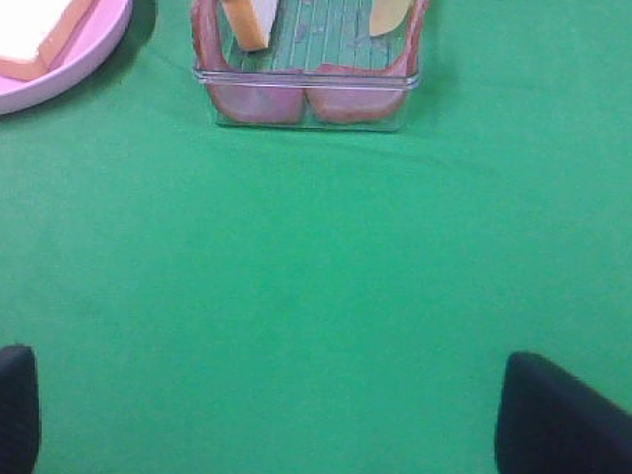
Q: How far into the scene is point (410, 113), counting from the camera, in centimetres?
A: 43.9 cm.
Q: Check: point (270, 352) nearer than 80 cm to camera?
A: Yep.
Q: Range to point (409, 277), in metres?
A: 0.374 m.
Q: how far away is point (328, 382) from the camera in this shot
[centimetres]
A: 34.3 cm.
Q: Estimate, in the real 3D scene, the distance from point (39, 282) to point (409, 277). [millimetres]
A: 202 mm.
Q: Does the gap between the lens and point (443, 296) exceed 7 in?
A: Yep.
